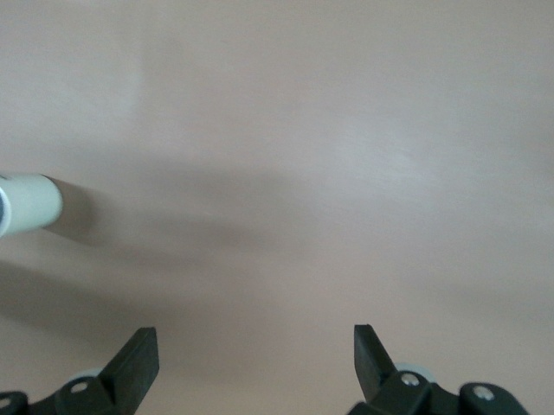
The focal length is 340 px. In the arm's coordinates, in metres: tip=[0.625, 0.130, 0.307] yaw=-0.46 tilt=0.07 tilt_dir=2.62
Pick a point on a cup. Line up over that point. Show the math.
Cup: pixel (31, 203)
Going straight down, the gripper lands at: (284, 226)
Error right in the picture ≈ -0.320 m
Error up in the picture ≈ 0.041 m
Picture right, in the arm's axes = (cos(yaw), sin(yaw)) = (cos(-0.46), sin(-0.46)) = (0.896, -0.444)
Picture up, in the arm's axes = (-sin(yaw), cos(yaw)) = (0.444, 0.896)
Move = error right × picture right + error up × picture up = -0.320 × (0.896, -0.444) + 0.041 × (0.444, 0.896) = (-0.269, 0.179) m
New position = tip + move = (0.625, 0.130) + (-0.269, 0.179) = (0.356, 0.309) m
Distance to move = √((-0.269)² + 0.179²) = 0.323 m
Lined up before the move (within 0.02 m)? 0.323 ≥ 0.02, so no
